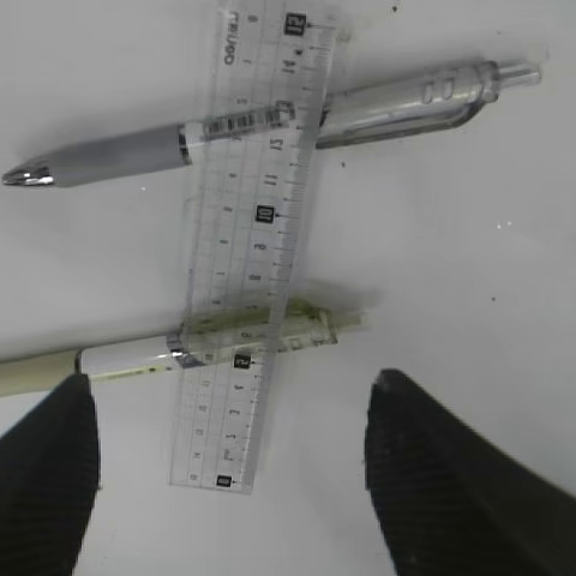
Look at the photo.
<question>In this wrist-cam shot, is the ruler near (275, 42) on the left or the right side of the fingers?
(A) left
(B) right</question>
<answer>B</answer>
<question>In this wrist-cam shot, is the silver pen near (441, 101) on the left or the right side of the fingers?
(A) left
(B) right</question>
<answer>B</answer>
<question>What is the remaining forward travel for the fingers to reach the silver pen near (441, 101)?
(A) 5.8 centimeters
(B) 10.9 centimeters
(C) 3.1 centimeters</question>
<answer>A</answer>
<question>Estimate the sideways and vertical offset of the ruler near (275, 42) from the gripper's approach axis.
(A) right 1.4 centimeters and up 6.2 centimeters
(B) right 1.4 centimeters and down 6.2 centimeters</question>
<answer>A</answer>
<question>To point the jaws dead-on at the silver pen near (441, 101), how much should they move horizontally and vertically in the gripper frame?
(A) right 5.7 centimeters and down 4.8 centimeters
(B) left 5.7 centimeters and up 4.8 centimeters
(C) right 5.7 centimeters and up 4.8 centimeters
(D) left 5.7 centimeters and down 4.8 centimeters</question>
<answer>C</answer>
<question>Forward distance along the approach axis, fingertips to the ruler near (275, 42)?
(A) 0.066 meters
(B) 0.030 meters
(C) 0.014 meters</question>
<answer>A</answer>
